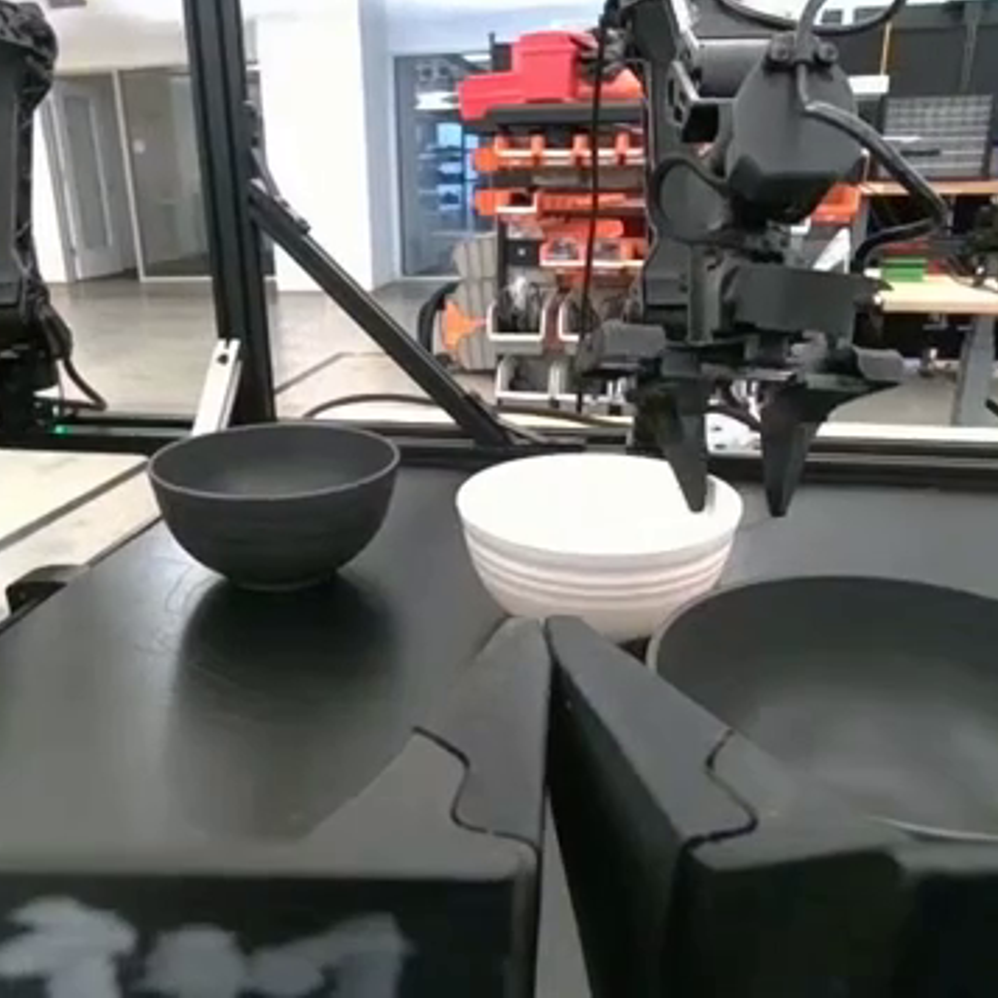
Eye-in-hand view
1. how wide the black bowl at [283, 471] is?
12.4 cm.
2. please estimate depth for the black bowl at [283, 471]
59.4 cm.
